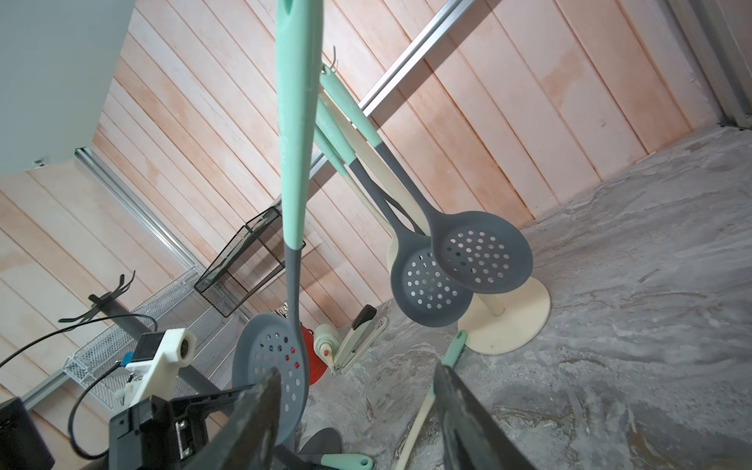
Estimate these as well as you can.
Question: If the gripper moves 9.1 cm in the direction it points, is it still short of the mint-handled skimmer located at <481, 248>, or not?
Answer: Yes.

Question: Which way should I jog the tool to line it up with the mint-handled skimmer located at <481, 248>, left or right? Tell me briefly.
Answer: Pretty sure it's right.

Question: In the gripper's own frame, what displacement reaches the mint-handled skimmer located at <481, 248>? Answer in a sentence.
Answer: You'd move 13.8 cm to the right, 6.4 cm down and 20.1 cm forward.

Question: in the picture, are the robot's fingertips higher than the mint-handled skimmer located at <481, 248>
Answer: No.

